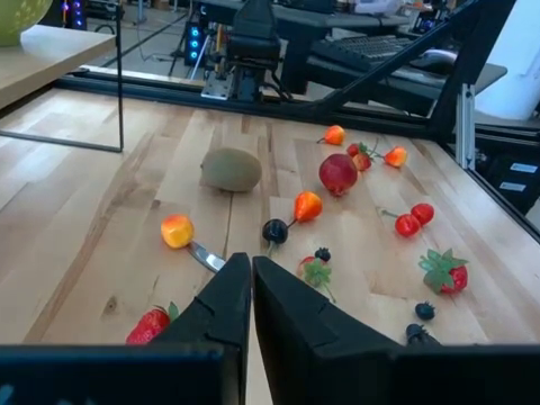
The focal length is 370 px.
For the longest reach from an image edge to the strawberry seen at (x=446, y=276), should the arm enter from the left or right edge?
A) left B) right
A) left
Would choosing the red apple-like ball seen at (x=339, y=170) be an error if the request was for whichever of the red apple-like ball seen at (x=339, y=170) and the brown-green kiwi-like ball seen at (x=231, y=167) is further right in the image?
A) no B) yes
A) no
If the red apple-like ball seen at (x=339, y=170) were pulled directly toward the brown-green kiwi-like ball seen at (x=231, y=167), would it move to the left or right in the image?
A) left B) right
A) left
